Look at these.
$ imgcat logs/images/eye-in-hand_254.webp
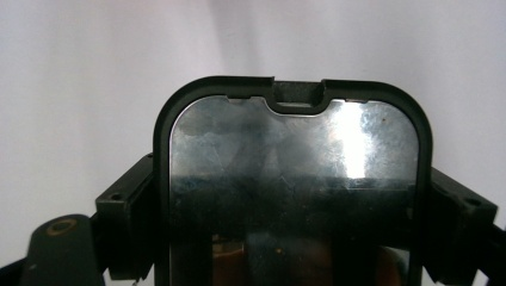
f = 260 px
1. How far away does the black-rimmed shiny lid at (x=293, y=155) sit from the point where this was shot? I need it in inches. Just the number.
3
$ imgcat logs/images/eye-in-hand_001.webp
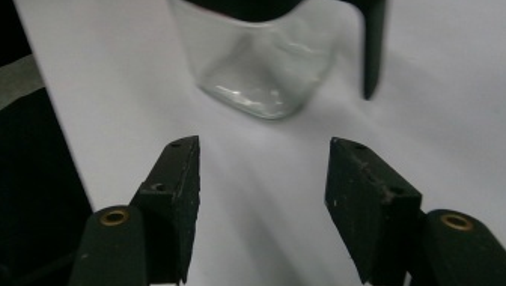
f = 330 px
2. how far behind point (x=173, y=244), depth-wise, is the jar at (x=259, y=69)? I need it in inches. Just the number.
5
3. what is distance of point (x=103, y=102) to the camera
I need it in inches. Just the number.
8
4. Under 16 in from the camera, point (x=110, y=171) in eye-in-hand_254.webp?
yes
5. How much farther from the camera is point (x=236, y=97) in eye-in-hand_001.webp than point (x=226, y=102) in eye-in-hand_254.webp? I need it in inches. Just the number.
5
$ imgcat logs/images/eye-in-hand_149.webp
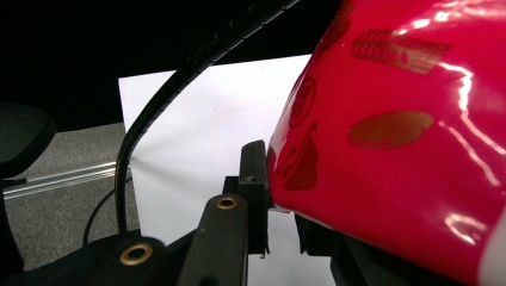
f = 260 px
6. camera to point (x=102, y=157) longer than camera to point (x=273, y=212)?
yes
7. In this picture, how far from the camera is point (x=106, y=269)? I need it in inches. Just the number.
2
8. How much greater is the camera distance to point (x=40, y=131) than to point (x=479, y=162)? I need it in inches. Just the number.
8
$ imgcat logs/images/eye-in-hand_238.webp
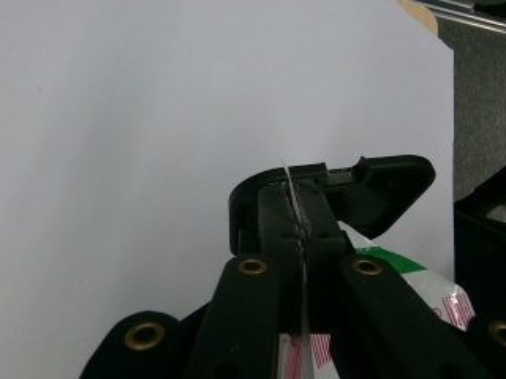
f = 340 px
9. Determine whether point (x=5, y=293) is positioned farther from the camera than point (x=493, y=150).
no
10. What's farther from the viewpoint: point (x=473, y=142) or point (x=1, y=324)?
point (x=473, y=142)
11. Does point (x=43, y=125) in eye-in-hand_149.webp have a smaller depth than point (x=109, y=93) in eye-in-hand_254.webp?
no
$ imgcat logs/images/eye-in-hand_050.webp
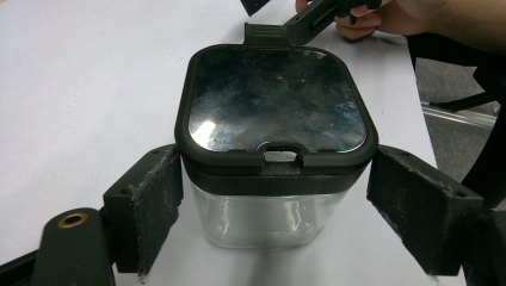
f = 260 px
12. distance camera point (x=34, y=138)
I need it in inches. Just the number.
8
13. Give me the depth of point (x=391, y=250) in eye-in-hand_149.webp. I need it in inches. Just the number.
2
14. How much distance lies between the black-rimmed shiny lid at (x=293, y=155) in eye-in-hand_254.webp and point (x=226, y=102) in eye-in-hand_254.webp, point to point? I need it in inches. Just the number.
1
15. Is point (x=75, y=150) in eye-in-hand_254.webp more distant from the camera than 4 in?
yes
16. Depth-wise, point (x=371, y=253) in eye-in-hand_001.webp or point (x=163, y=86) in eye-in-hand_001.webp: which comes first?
point (x=371, y=253) in eye-in-hand_001.webp
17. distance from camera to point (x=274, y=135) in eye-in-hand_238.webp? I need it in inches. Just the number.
11
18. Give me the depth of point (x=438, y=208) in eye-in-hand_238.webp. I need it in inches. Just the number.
11
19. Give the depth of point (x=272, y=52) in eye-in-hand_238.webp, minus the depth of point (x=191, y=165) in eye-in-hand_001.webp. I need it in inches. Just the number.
8
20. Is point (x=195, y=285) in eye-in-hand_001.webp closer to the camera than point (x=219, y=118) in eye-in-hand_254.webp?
no
